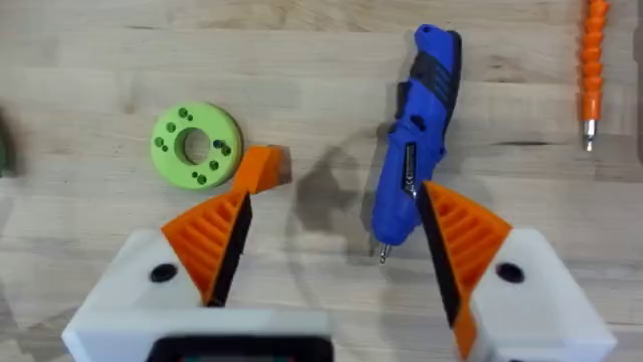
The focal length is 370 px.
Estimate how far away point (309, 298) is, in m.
0.38
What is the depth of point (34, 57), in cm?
39.5
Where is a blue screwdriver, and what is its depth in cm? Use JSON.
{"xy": [427, 94], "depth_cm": 32.8}
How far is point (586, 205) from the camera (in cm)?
35.8
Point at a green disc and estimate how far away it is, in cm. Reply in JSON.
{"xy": [188, 117], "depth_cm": 36.6}
